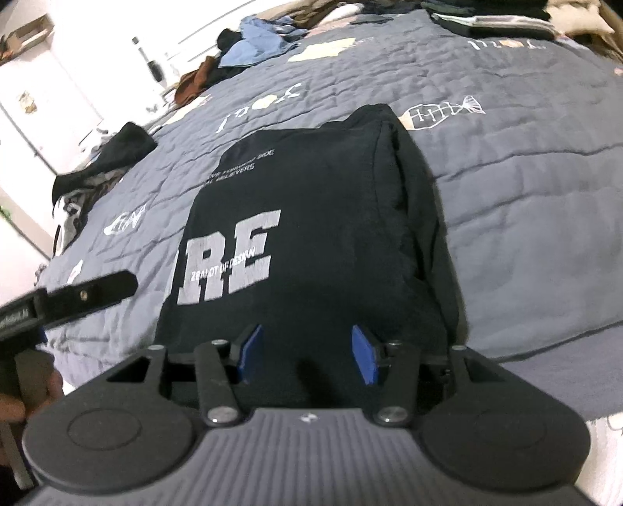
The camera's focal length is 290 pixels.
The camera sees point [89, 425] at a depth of 4 centimeters.
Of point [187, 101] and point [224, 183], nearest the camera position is point [224, 183].
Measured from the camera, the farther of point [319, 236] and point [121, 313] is point [121, 313].
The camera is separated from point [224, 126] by 55 centimeters.
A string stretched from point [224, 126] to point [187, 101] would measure 67 centimeters.
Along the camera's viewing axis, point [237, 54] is 95 centimeters out.
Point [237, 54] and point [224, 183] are 102 centimeters apart.
